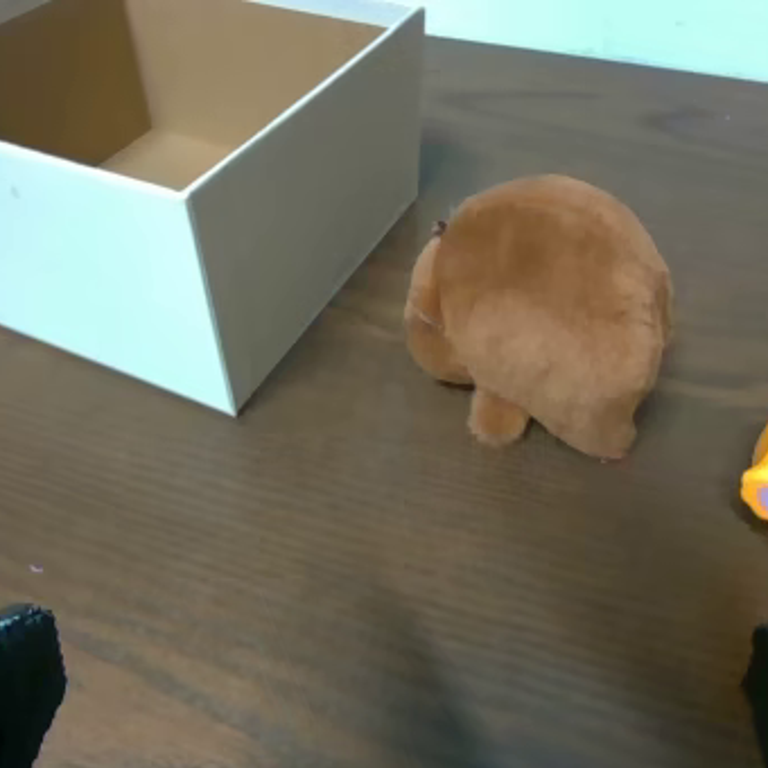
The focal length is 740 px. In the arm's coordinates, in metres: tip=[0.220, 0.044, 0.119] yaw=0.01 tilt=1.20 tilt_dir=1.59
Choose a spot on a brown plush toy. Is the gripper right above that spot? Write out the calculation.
Brown plush toy: pixel (536, 308)
Spot straight below the gripper: below the picture
Error right in the picture ≈ 0.045 m
Error up in the picture ≈ 0.154 m
Picture right, in the arm's axes = (cos(yaw), sin(yaw)) = (cos(0.01), sin(0.01)) = (1.000, 0.010)
Picture up, in the arm's axes = (-sin(yaw), cos(yaw)) = (-0.010, 1.000)
Move = error right * picture right + error up * picture up = 0.045 * (1.000, 0.010) + 0.154 * (-0.010, 1.000) = (0.043, 0.154) m
Target = tip + move = (0.220, 0.044) + (0.043, 0.154) = (0.263, 0.198) m
Length of the move = sqrt(0.043^2 + 0.154^2) = 0.160 m
Lined up (within 0.02 m)? 0.160 >= 0.02, so no
